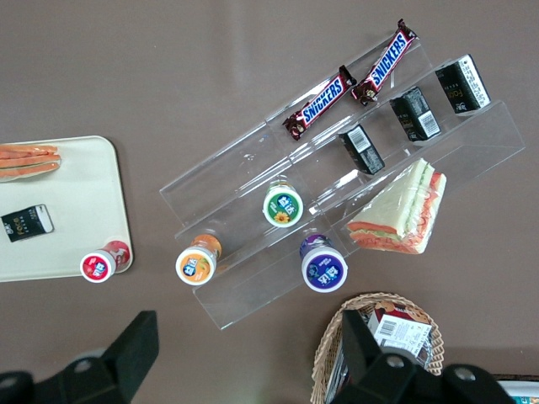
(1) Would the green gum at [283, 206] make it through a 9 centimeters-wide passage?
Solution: yes
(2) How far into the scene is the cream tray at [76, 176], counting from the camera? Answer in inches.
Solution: The cream tray at [76, 176] sits about 24.1 inches away.
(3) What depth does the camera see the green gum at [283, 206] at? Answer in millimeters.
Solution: The camera is 446 millimeters from the green gum at [283, 206].
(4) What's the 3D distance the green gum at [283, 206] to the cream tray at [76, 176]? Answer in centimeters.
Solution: Estimated: 42.5 centimeters.
